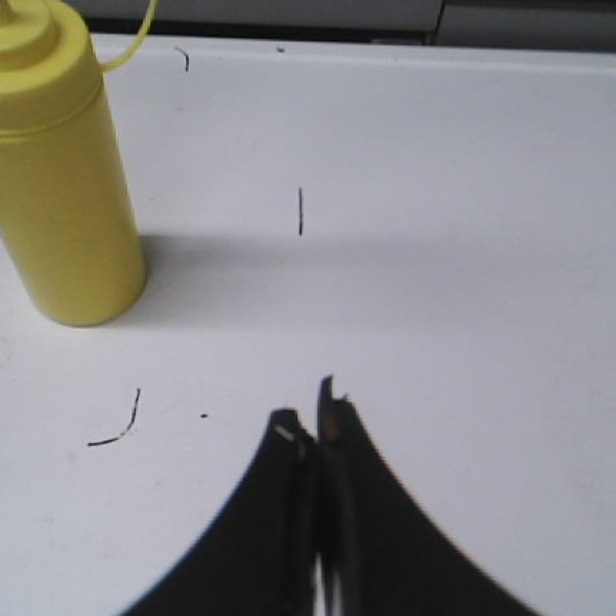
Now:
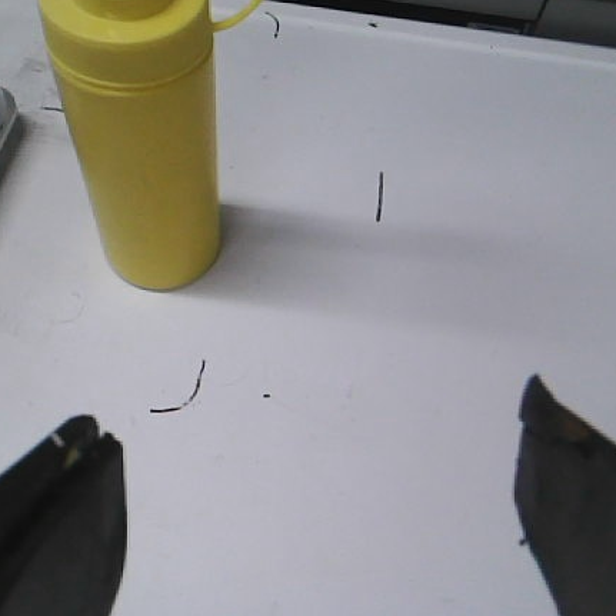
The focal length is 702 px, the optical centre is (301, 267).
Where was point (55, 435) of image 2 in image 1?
on the gripper
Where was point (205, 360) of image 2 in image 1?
[139, 389]
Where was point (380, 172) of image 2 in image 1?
[299, 188]
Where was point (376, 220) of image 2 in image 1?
[298, 235]
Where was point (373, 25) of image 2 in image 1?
[281, 50]
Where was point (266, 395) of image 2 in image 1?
[203, 415]
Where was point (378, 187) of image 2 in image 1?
[297, 203]
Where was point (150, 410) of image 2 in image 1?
[88, 444]
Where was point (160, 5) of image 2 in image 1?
[42, 52]
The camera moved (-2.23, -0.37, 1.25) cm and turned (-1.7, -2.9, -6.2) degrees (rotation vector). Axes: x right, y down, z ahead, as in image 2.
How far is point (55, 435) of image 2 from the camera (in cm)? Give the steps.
Match in image 1: it moves with the camera, so can't triangulate
Depth: about 10.3 cm
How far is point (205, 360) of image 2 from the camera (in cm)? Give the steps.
Match in image 1: (139, 389)
Lens distortion: small
Without the rotation = (139, 389) rotated by (1.7, 2.9, 6.2) degrees = (166, 351)
Parallax in x = 166 - 205 = -39 px
Pixels from centre = 166 - 301 = -135 px
Depth = (focal length * move right - pixels from centre * move ahead) / parallax = (702 * (-2.23) - (-135) * 1.25) / (-39) = (-1565.46 - (-168.75)) / (-39) = -1396.71 / (-39) = 35.8 cm
